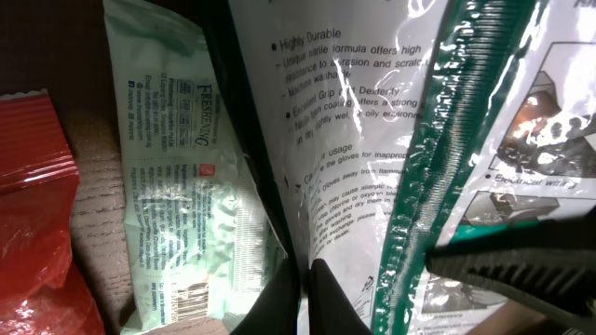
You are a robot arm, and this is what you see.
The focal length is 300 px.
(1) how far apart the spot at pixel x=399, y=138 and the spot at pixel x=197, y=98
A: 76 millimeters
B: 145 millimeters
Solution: A: 76 millimeters
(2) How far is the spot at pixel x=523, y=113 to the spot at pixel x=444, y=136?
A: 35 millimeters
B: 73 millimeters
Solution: A: 35 millimeters
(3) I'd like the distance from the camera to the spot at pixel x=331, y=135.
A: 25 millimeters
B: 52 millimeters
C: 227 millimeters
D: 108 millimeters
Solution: D: 108 millimeters
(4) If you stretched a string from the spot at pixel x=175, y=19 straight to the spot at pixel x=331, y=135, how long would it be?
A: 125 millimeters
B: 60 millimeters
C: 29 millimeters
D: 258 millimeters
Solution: B: 60 millimeters
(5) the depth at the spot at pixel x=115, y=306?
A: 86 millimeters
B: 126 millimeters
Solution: B: 126 millimeters
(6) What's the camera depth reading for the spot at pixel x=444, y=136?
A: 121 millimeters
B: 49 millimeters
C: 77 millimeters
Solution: A: 121 millimeters
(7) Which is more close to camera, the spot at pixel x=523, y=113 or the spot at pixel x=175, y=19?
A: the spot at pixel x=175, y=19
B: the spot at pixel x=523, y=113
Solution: A: the spot at pixel x=175, y=19
